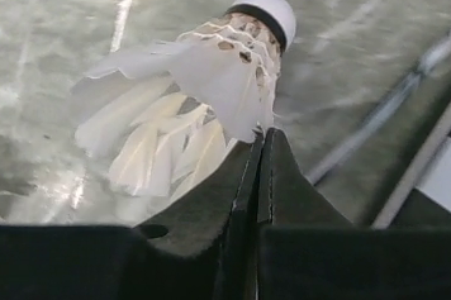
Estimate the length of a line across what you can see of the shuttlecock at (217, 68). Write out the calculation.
Actual span ≈ 7.4 cm
Endpoints: (123, 143), (291, 11)
Span in the image = √((291 - 123)² + (143 - 11)²) = 214 px
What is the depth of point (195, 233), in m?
0.07
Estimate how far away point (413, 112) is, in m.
0.24
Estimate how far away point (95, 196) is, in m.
0.22
